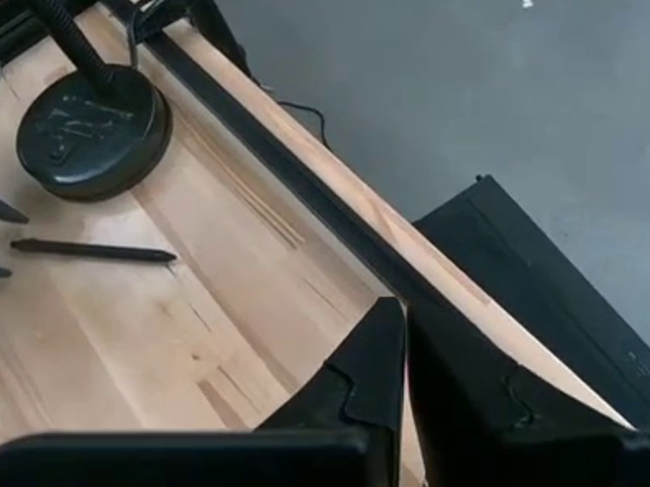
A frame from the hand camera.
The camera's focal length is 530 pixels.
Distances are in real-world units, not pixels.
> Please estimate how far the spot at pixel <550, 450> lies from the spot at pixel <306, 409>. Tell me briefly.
~28 mm
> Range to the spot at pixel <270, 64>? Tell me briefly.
Maybe 1673 mm.
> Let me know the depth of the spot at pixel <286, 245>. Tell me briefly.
Somewhere near 407 mm.
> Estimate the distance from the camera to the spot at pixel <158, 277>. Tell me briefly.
I'd estimate 418 mm.
